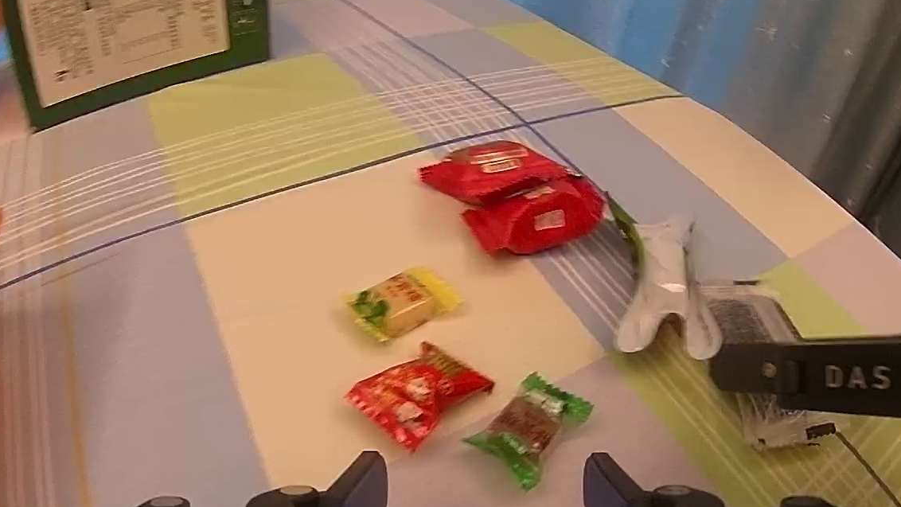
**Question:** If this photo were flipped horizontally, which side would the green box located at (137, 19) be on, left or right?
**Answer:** right

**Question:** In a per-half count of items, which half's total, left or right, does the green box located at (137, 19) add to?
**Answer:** left

